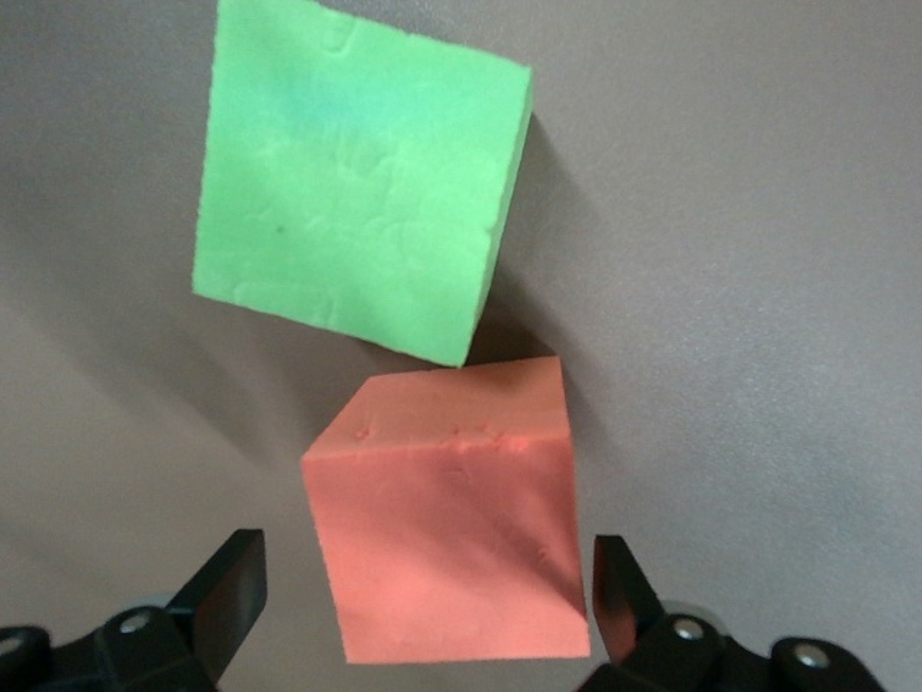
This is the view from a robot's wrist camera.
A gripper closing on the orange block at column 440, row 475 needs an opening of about 5.9 cm.
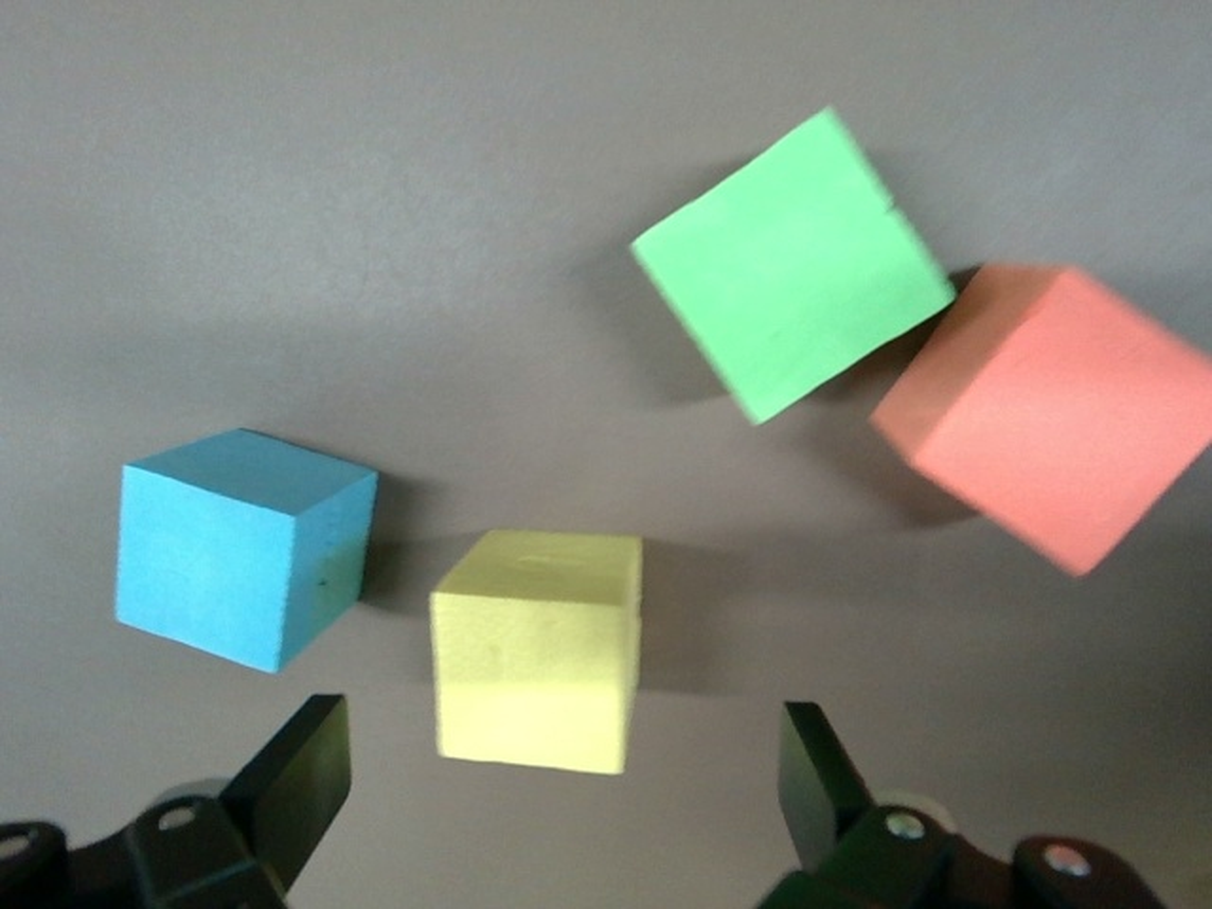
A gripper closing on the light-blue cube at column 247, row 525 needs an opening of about 8.7 cm.
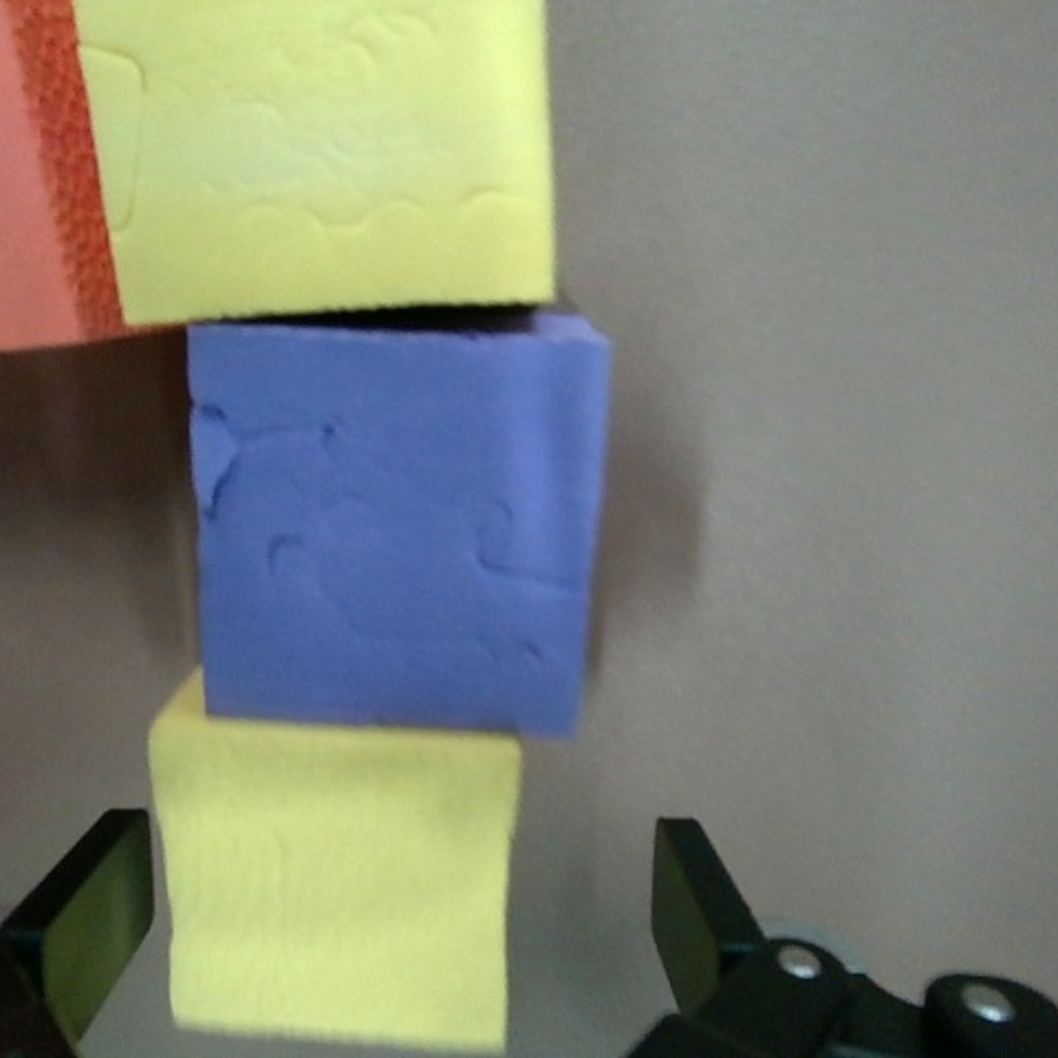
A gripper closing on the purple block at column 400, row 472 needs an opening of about 5.7 cm.
